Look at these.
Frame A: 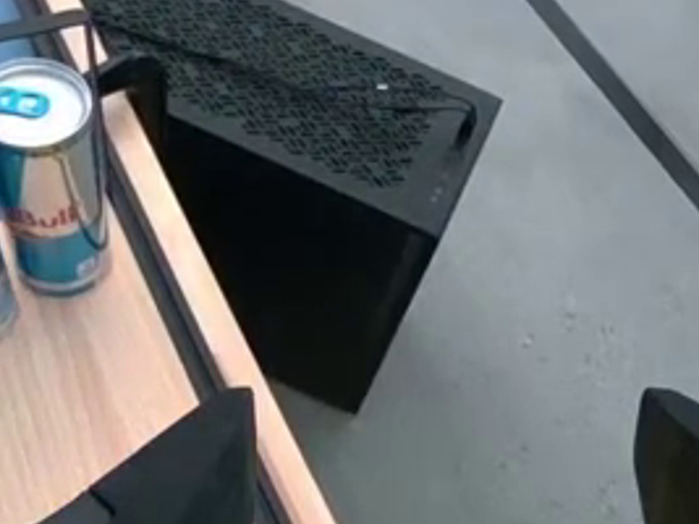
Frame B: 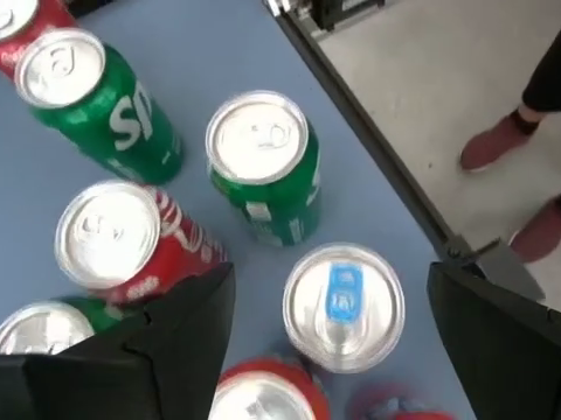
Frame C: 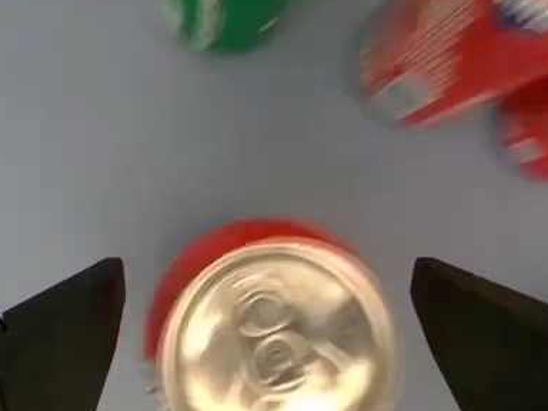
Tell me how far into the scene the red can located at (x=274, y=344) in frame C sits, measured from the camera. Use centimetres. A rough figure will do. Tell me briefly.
It's roughly 11cm from the lens.
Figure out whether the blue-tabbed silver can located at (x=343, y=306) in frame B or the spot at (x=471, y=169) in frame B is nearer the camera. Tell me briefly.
The blue-tabbed silver can located at (x=343, y=306) in frame B.
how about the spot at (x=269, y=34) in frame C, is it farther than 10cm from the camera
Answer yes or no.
yes
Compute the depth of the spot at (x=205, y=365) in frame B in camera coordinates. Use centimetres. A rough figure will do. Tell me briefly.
8cm or so.
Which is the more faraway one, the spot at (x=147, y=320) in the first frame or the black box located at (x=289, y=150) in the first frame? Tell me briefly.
The black box located at (x=289, y=150) in the first frame, by depth.
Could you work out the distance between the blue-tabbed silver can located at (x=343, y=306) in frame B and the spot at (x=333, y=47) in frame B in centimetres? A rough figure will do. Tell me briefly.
About 130cm, straight-line.
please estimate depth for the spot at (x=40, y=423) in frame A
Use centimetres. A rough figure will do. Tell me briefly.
The depth is 44cm.
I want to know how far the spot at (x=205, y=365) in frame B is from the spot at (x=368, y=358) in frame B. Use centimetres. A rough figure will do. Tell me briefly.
They're about 10cm apart.
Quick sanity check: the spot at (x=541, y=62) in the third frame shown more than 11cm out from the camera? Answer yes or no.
yes
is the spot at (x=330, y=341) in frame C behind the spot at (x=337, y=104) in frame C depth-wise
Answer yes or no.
no
